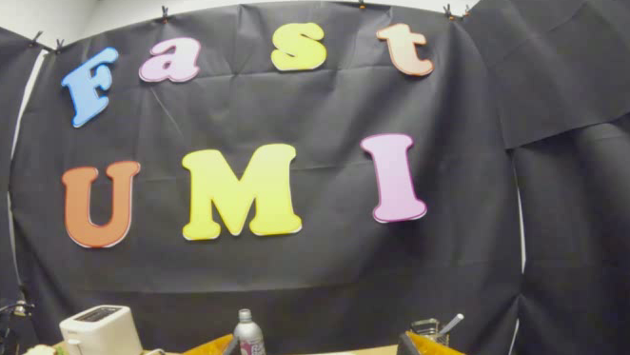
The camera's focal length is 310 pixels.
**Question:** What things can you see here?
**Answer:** I can see colourful letters, a black backdrop, clips, a white boxy appliance, a silvery bottle, a clear container and orange gripper fingers.

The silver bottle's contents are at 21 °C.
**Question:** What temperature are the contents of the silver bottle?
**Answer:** The contents of the silver bottle are at 21 °C.

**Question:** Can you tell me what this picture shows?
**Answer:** A black cloth backdrop hung with large colourful letters spelling "Fast UMI" stands behind a table edge holding a white appliance, a silver bottle and a clear container, with orange gripper fingers at the bottom.

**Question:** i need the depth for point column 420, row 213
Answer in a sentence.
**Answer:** It's roughly 35.4 in from the lens.

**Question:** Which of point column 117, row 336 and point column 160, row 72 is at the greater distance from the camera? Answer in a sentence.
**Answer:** It's point column 160, row 72.

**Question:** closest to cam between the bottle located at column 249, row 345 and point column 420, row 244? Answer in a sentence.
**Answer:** Pretty sure it's the bottle located at column 249, row 345.

